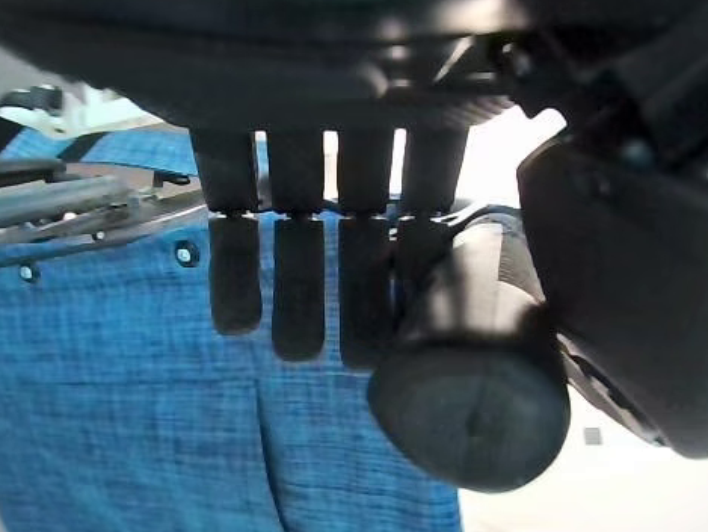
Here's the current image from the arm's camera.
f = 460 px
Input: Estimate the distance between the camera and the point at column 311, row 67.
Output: It's roughly 6.1 centimeters from the lens.
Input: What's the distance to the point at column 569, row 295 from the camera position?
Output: I'd say 7.3 centimeters.
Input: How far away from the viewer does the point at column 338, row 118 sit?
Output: Close to 8.0 centimeters.
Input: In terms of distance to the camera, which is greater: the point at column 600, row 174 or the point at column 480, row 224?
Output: It would be the point at column 480, row 224.
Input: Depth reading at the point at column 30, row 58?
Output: It's about 5.9 centimeters away.
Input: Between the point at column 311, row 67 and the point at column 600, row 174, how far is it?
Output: Estimated: 4.0 centimeters.
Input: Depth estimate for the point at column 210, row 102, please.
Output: 7.0 centimeters.
